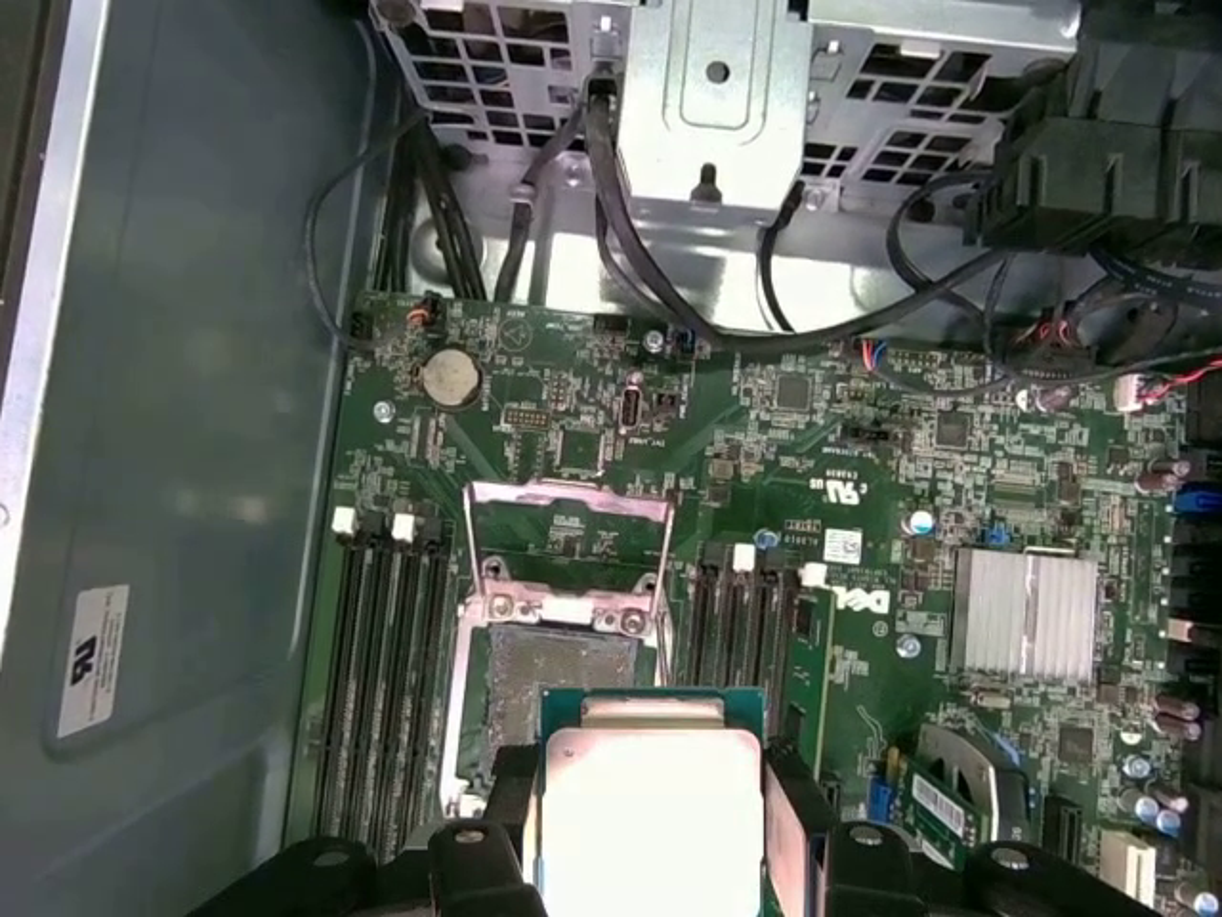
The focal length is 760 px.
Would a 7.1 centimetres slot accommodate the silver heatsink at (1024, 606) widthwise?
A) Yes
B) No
A) Yes
